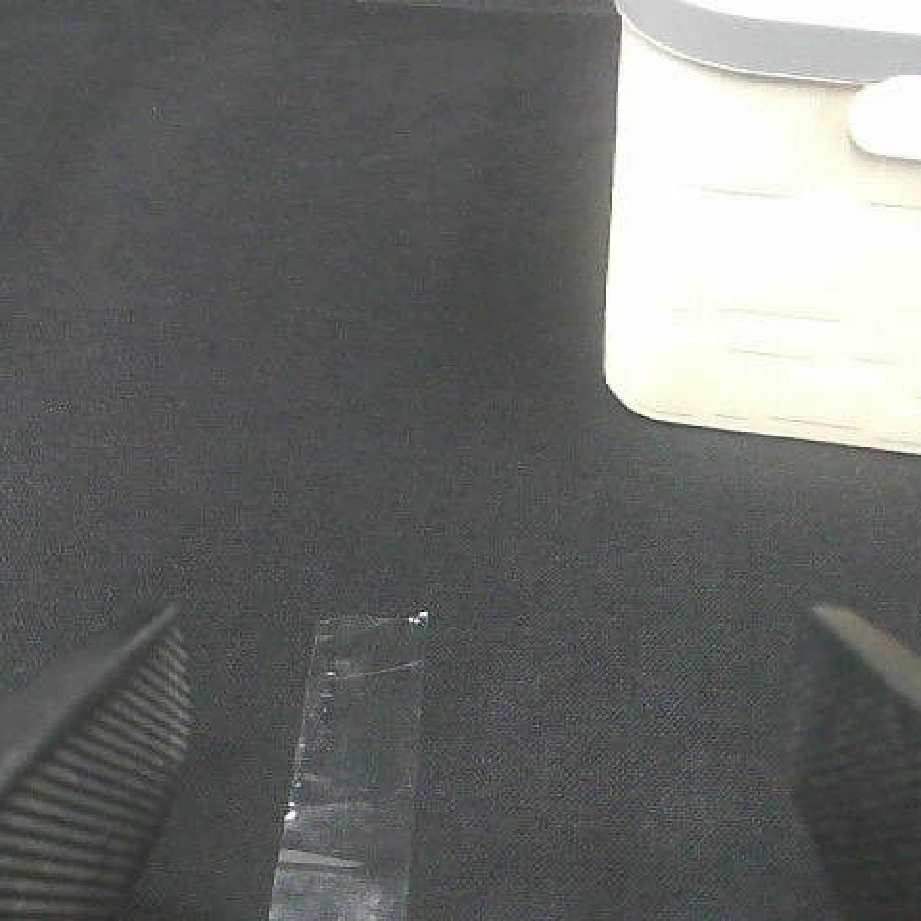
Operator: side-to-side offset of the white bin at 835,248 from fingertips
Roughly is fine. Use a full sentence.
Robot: To line the gripper up with the white bin at 835,248, it needs to move 0.13 metres to the right.
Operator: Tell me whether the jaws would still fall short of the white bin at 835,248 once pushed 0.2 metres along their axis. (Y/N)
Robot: Y.
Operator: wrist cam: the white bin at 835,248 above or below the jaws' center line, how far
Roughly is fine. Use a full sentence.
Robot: From the hand camera's perspective, the white bin at 835,248 is offset from the gripper centerline by 0.01 metres up.
